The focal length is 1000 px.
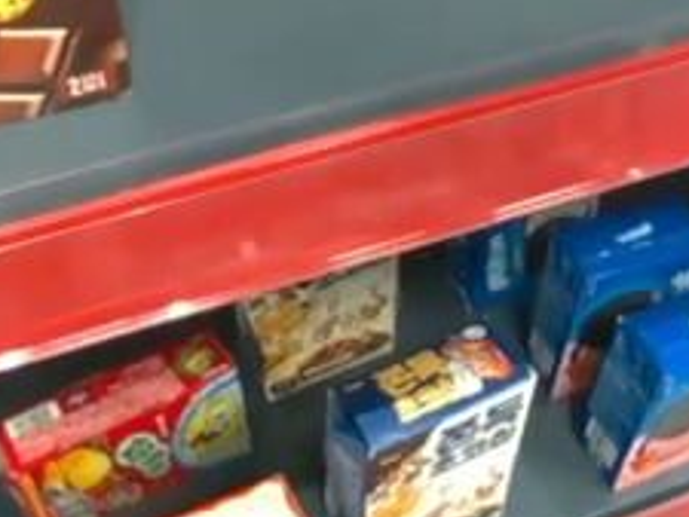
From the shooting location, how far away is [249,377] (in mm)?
669

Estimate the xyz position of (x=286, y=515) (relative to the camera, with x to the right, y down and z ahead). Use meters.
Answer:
(-0.032, 0.139, 0.550)

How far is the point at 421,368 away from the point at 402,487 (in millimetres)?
66

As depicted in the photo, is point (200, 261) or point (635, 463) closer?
point (200, 261)

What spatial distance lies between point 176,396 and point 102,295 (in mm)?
327

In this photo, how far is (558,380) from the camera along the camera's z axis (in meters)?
0.678

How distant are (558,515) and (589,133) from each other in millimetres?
384

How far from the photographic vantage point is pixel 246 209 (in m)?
0.275

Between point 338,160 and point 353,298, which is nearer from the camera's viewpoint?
point 338,160

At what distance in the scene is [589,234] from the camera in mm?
643

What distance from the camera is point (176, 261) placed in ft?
0.891

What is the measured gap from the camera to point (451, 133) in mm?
293

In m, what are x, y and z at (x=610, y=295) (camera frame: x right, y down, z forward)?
(0.161, 0.022, 0.628)

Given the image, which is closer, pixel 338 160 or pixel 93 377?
pixel 338 160

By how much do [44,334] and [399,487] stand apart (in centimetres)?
31.4

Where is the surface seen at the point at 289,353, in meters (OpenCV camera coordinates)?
(-0.035, 0.059, 0.638)

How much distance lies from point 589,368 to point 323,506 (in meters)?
0.197

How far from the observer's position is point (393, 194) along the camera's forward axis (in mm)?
293

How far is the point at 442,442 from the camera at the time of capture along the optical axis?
53.4 cm

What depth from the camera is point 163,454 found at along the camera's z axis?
2.001ft
